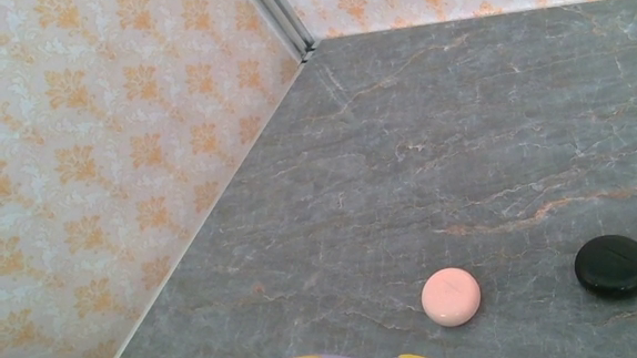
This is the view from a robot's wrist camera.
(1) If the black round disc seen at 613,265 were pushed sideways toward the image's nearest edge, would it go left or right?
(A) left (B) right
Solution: (B) right
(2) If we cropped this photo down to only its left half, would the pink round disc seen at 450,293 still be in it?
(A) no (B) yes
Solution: (A) no
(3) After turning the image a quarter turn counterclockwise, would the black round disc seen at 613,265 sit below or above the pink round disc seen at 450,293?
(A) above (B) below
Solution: (A) above
